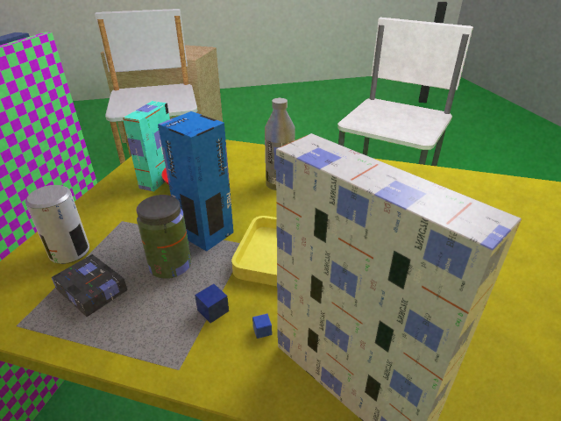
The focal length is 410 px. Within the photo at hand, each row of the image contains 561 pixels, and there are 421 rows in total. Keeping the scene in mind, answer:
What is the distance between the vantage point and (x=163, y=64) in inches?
89.01

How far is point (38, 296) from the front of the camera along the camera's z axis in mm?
639

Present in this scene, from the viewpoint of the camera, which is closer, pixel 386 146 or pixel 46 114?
pixel 46 114

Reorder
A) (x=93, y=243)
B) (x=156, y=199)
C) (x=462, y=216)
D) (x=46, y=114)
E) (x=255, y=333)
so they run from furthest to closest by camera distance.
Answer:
(x=46, y=114), (x=93, y=243), (x=156, y=199), (x=255, y=333), (x=462, y=216)

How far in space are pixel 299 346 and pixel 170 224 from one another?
10.17 inches

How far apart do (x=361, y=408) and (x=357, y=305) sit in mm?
152

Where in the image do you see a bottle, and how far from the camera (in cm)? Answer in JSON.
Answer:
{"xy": [277, 138], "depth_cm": 81.7}

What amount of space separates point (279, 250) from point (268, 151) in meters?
0.421

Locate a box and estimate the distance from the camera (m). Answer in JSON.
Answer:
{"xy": [199, 175], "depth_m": 0.639}

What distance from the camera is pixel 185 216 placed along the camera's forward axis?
712 mm

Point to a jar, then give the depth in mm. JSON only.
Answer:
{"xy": [164, 236], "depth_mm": 613}

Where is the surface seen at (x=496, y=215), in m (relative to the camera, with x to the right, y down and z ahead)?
(0.158, 0.004, 0.300)

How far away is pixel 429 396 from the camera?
0.374 metres

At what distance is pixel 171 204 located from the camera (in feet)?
2.043

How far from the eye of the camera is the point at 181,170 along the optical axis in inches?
25.75

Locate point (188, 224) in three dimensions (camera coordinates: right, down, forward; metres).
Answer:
(-0.160, 0.025, 0.719)

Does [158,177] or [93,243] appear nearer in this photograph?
[93,243]

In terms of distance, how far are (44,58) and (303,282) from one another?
3.298ft

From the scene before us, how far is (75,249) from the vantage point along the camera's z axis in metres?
0.691

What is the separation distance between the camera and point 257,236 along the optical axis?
0.753m
